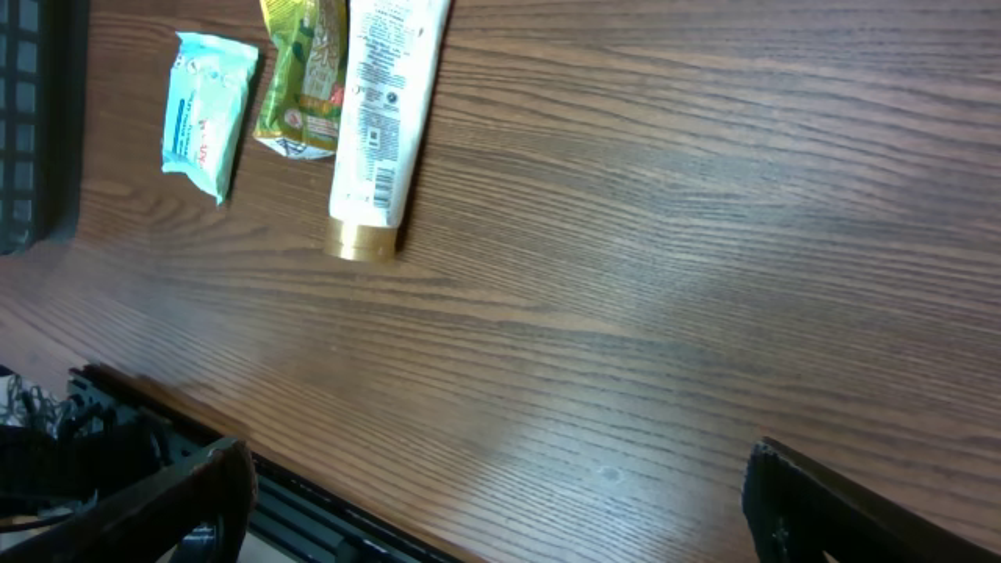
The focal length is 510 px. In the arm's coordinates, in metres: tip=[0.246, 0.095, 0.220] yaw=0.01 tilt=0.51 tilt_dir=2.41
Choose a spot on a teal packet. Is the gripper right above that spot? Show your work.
Teal packet: at (216, 61)
Spot straight below the gripper: (644, 305)
Gap right in the image ~ -0.340 m
Gap up in the image ~ 0.181 m
Image right, in the arm's axes = (cos(yaw), sin(yaw)) = (cos(0.01), sin(0.01)) = (1.000, 0.010)
Image up, in the arm's axes = (-sin(yaw), cos(yaw)) = (-0.010, 1.000)
Move = gap right * image right + gap up * image up = -0.340 * (1.000, 0.010) + 0.181 * (-0.010, 1.000) = (-0.342, 0.178) m
New position = tip + move = (0.246, 0.095) + (-0.342, 0.178) = (-0.096, 0.273) m
Length of the move = sqrt((-0.342)**2 + 0.178**2) = 0.386 m
Lined up (within 0.02 m)? 0.386 >= 0.02, so no
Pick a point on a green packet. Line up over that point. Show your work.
Green packet: at (290, 118)
Spot straight below the gripper: (644, 305)
Gap right in the image ~ -0.235 m
Gap up in the image ~ 0.121 m
Image right, in the arm's axes = (cos(yaw), sin(yaw)) = (cos(0.01), sin(0.01)) = (1.000, 0.010)
Image up, in the arm's axes = (-sin(yaw), cos(yaw)) = (-0.010, 1.000)
Move = gap right * image right + gap up * image up = -0.235 * (1.000, 0.010) + 0.121 * (-0.010, 1.000) = (-0.236, 0.119) m
New position = tip + move = (0.246, 0.095) + (-0.236, 0.119) = (0.010, 0.214) m
Length of the move = sqrt((-0.236)**2 + 0.119**2) = 0.264 m
Lined up before the move (within 0.02 m)? 0.264 >= 0.02, so no
